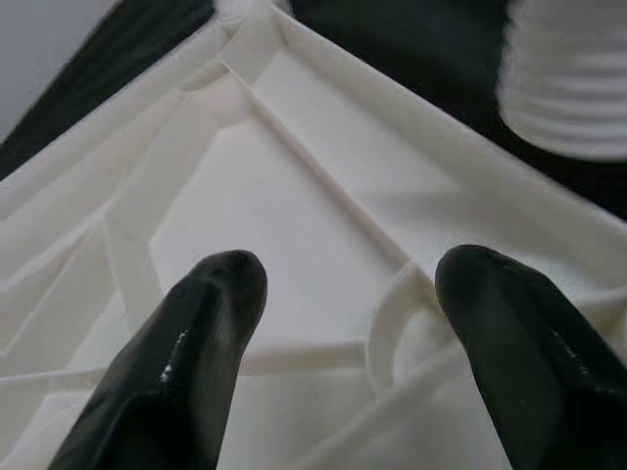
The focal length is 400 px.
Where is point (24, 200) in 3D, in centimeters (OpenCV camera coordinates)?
(-16.7, -1.9, 22.5)

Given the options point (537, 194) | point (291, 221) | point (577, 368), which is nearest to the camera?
point (577, 368)

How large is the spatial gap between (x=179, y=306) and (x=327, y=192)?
110 mm

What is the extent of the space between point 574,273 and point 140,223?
18.4 centimetres

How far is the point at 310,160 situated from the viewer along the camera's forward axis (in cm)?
18.4

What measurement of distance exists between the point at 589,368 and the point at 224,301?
0.193ft

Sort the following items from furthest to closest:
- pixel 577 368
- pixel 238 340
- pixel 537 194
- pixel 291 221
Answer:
pixel 291 221
pixel 537 194
pixel 238 340
pixel 577 368

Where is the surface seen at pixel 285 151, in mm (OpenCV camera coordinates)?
(-17, -42, 201)

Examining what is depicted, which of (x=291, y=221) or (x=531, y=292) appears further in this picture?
(x=291, y=221)

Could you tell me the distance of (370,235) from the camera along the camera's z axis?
0.149 metres

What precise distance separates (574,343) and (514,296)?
1.2cm

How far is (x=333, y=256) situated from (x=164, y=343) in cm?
9.4

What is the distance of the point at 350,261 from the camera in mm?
146

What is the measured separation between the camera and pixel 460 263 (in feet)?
0.297

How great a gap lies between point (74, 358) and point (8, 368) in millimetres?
29

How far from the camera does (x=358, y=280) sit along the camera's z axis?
13.9 cm

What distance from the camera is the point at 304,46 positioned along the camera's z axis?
0.228m

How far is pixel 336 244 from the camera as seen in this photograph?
15.3 cm

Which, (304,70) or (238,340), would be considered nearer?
(238,340)

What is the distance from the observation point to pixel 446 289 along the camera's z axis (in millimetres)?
97

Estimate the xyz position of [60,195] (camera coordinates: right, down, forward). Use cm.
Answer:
(-14.8, -2.2, 22.6)

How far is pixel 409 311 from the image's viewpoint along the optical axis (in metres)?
0.122
